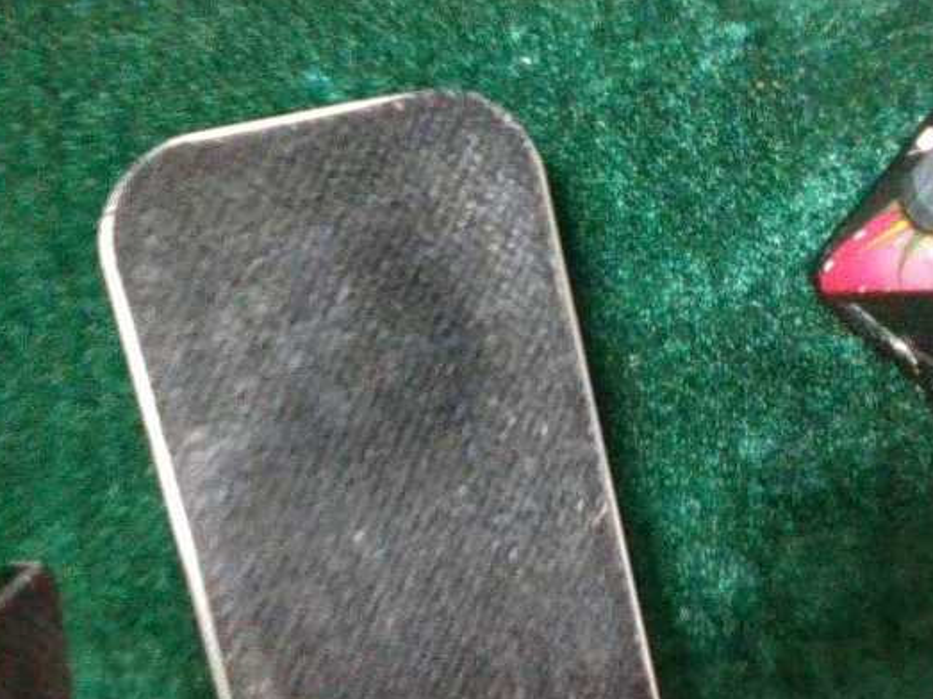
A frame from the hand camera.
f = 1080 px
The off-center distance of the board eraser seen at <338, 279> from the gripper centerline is 1.9 cm to the left.
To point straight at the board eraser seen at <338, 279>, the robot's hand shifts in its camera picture up.
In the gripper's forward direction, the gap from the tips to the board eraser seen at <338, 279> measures 2.3 cm.
